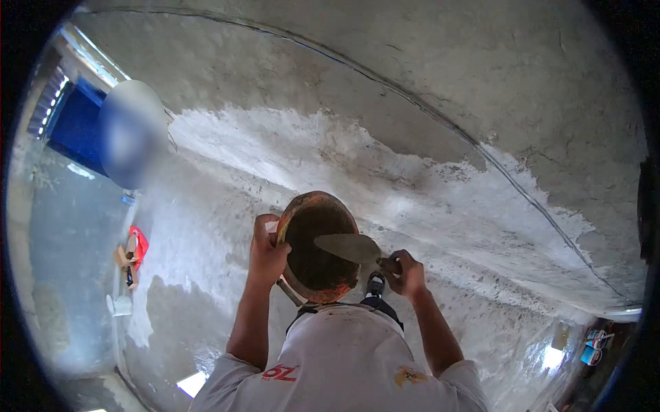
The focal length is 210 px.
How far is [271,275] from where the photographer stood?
38.4 cm

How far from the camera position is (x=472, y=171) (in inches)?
14.94

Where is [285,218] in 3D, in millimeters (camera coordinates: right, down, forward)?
(-96, 17, 450)

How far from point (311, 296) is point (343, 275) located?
138mm

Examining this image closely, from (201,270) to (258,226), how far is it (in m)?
1.50

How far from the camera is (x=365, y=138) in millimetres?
478

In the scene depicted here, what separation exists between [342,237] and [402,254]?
16.2 cm

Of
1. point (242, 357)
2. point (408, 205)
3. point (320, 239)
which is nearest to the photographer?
point (242, 357)

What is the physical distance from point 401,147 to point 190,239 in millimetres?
1801

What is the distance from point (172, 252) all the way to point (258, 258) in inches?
68.59

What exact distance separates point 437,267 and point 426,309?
997 millimetres

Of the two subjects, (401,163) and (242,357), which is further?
(401,163)

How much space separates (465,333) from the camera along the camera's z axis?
45.16 inches

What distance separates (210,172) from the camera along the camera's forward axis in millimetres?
1675

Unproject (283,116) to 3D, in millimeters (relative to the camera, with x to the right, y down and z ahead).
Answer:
(-129, -262, 542)

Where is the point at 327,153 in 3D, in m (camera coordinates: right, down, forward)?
(-0.008, -0.178, 0.647)

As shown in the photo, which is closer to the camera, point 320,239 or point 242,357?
point 242,357

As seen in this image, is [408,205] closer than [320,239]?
No

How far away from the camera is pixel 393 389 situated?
21.3cm

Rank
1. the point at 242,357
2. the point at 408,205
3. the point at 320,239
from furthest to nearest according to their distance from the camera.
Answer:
the point at 408,205, the point at 320,239, the point at 242,357

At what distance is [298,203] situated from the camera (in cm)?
48.3

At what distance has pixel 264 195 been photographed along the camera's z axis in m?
1.60

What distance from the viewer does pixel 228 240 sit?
154.4 cm
